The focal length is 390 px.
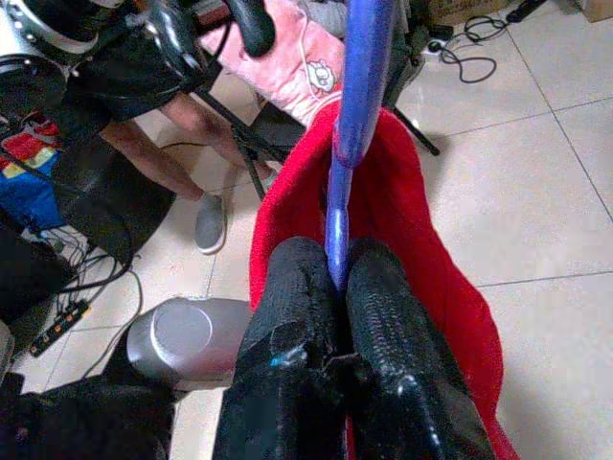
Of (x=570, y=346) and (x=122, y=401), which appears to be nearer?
(x=122, y=401)

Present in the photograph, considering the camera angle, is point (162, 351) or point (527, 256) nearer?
point (162, 351)

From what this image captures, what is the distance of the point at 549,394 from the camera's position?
75.1cm

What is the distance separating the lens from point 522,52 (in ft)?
4.200

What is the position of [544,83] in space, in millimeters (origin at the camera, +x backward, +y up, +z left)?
(-1165, 431, -718)

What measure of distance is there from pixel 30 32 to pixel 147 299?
3.584ft

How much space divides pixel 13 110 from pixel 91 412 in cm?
26.1

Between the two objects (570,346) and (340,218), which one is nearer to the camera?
(340,218)

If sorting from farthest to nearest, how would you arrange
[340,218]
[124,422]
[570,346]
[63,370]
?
[63,370] > [570,346] > [124,422] > [340,218]

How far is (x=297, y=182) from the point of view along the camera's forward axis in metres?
0.108

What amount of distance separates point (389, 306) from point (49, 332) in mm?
1623

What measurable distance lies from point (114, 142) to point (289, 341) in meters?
1.139

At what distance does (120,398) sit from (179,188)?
0.981 m

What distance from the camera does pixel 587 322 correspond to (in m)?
0.788

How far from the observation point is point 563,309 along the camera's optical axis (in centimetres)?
81.8

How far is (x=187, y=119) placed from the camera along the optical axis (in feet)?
3.436

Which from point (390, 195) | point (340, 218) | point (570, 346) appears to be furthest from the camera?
point (570, 346)

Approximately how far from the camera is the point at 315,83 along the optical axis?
33.65 inches

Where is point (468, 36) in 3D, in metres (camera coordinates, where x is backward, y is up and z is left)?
(-1.436, 0.706, -0.603)

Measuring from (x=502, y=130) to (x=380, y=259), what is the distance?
1.229 metres

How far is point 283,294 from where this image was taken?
2.66 inches

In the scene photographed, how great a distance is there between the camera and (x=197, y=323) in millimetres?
366

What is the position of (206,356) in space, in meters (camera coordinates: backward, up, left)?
(-0.358, -0.121, 0.094)
